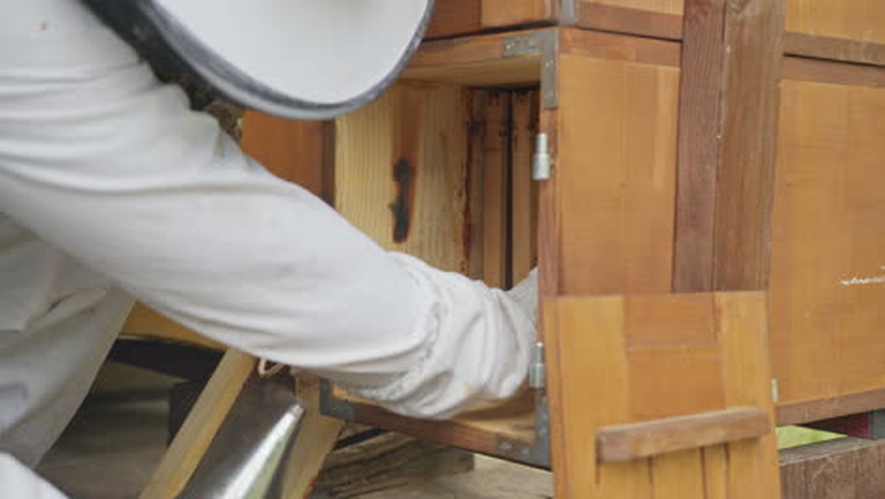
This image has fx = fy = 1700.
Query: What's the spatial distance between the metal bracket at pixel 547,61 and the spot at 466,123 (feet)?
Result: 1.7 feet
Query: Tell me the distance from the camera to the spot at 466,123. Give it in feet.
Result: 7.5 feet
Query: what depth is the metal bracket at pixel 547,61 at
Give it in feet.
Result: 5.8 feet
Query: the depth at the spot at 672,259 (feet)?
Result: 6.2 feet
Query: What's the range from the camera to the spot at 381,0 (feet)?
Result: 5.6 feet
